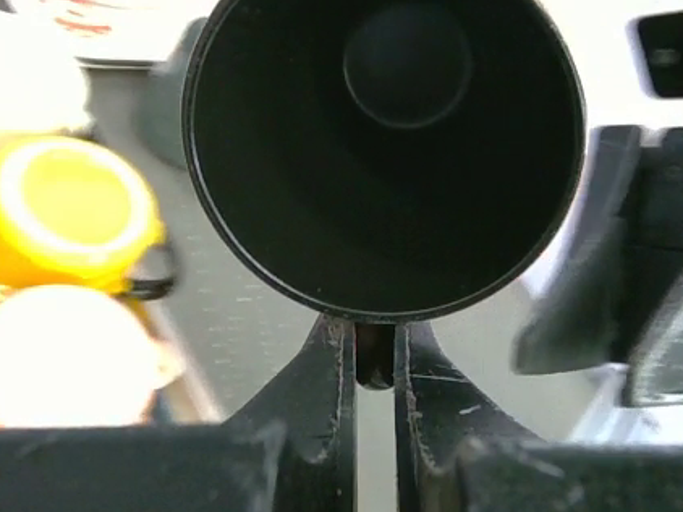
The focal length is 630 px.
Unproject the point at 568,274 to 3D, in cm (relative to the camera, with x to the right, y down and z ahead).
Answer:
(8.4, 0.7, 22.9)

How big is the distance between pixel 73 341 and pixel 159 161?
0.236 m

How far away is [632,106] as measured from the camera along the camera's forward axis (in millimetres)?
685

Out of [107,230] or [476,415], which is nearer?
[476,415]

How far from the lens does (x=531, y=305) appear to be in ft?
2.474

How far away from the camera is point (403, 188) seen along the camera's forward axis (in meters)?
0.136

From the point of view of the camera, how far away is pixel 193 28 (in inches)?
18.29

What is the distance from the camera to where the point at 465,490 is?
32mm

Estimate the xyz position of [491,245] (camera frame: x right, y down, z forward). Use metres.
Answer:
(0.026, -0.002, 0.109)

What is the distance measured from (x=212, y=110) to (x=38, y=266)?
242mm

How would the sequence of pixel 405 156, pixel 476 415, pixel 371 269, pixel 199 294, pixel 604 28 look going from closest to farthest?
pixel 476 415 < pixel 371 269 < pixel 405 156 < pixel 199 294 < pixel 604 28

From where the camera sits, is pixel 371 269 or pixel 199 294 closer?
pixel 371 269

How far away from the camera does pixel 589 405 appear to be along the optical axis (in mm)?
722

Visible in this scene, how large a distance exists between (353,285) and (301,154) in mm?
32

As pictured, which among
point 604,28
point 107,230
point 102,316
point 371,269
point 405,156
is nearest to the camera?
point 371,269

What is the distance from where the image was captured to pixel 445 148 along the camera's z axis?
0.135 m

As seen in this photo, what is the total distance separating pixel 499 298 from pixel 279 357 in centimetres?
32.9

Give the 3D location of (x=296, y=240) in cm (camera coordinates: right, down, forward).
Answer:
(-0.8, -0.3, 11.5)

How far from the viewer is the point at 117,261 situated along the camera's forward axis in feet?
1.079

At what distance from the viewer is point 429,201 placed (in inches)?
5.13

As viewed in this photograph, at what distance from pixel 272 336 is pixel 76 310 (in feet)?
0.660

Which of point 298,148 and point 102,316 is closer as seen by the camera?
point 298,148

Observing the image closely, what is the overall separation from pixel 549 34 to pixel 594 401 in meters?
0.730
